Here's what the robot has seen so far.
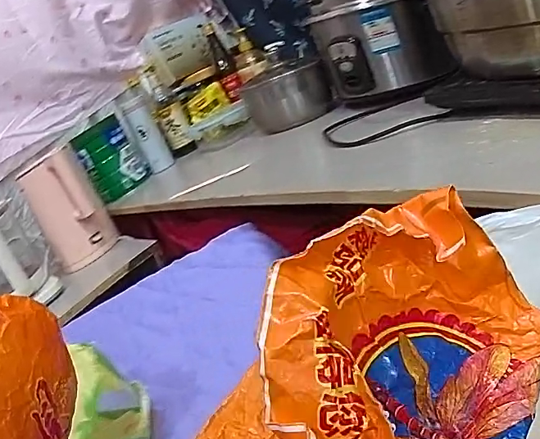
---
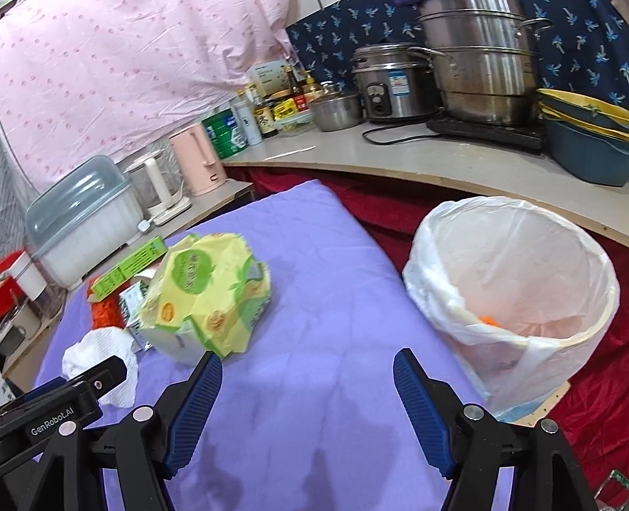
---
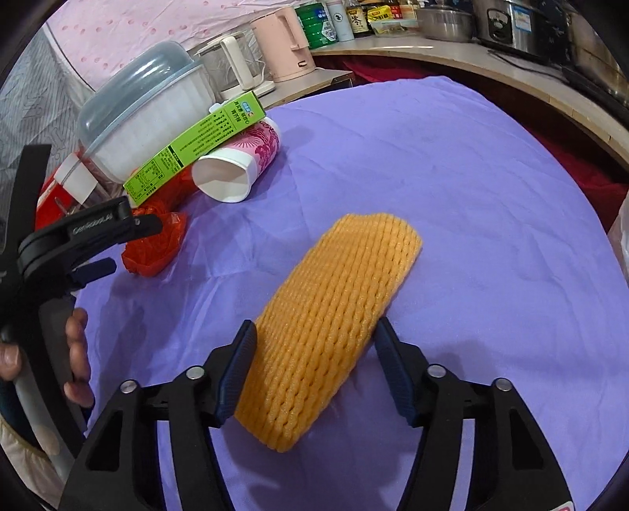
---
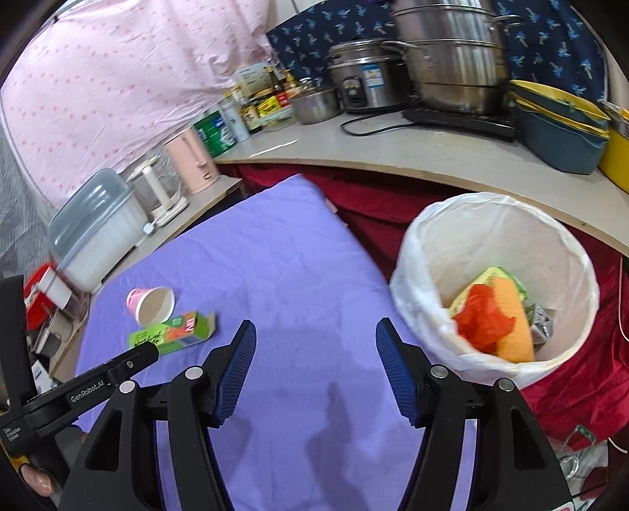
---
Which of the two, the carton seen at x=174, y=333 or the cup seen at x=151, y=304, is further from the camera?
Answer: The cup
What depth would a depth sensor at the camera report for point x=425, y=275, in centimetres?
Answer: About 20.9 centimeters
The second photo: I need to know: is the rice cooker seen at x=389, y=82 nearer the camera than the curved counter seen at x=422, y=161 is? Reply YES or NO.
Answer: NO
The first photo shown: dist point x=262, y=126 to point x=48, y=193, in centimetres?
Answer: About 44.3 centimeters
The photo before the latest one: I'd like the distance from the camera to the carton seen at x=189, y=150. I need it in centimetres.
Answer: About 17.1 centimeters
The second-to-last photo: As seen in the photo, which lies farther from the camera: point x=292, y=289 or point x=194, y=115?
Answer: Point x=194, y=115
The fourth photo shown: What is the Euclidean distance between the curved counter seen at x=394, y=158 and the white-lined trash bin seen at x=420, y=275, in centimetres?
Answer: About 28.1 centimeters
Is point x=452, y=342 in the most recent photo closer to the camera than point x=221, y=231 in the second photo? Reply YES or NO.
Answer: YES
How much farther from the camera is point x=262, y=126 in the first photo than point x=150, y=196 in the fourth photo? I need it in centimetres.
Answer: 34.2 centimeters
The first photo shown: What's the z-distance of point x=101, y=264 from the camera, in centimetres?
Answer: About 96.8 centimeters
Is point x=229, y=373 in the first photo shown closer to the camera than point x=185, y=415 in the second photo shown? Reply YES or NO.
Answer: NO
